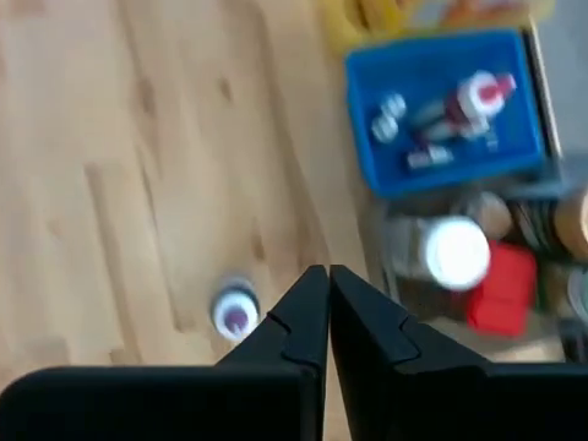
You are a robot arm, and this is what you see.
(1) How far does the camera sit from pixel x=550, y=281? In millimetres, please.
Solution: 300 millimetres or so.
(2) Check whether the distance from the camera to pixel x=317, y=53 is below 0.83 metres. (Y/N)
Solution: Y
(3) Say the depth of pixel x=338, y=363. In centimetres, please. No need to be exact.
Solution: Depth: 9 centimetres.
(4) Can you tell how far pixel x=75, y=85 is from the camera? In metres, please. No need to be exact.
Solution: Approximately 0.33 metres.
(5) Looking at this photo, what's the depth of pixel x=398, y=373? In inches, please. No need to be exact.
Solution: 2 inches.
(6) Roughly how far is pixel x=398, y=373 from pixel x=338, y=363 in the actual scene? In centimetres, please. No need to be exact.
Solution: 4 centimetres
